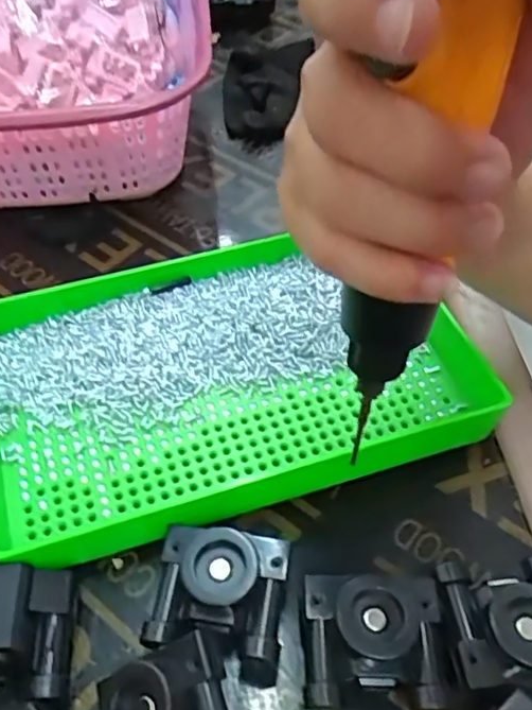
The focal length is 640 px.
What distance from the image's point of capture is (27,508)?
29.1 centimetres

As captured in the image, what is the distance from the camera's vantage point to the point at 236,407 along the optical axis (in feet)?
1.079

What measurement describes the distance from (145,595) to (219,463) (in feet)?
0.231

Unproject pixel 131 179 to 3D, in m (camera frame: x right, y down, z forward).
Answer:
(-0.090, -0.116, 0.429)

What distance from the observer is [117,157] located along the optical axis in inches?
16.16

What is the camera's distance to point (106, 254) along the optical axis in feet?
1.380

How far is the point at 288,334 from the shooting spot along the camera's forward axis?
0.346m

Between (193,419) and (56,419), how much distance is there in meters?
0.070

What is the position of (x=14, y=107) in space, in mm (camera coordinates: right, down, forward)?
(-152, -149, 388)

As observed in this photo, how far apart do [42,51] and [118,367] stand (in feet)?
0.648

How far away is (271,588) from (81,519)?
9.6 cm

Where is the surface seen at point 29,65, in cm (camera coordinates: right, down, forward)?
(-14.1, -17.1, 38.4)

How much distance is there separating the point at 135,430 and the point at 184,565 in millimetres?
85

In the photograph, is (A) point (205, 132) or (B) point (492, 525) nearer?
(B) point (492, 525)

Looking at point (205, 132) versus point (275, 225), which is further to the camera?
point (205, 132)

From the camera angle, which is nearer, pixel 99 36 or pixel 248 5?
pixel 99 36

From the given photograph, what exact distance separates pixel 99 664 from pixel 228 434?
0.395ft

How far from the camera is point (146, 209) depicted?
0.454 m

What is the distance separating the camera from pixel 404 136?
0.498 feet

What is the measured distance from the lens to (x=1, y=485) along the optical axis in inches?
11.54

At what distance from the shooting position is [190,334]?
0.344 m

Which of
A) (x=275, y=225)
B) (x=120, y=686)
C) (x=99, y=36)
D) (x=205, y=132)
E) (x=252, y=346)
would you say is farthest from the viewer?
(x=205, y=132)

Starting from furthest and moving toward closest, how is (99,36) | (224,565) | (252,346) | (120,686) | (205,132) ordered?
(205,132) → (99,36) → (252,346) → (224,565) → (120,686)
